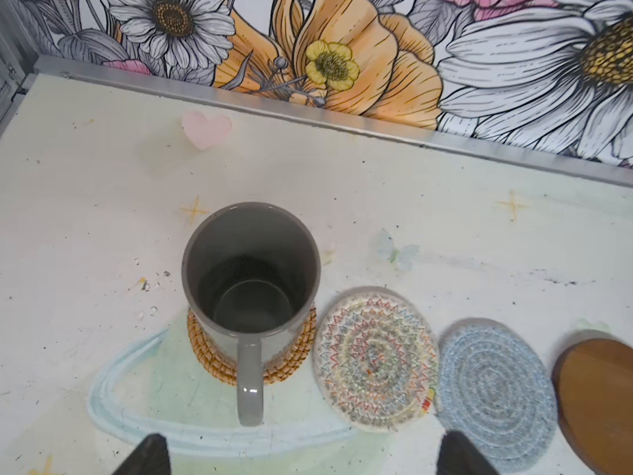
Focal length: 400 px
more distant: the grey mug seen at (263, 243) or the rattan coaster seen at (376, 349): the rattan coaster
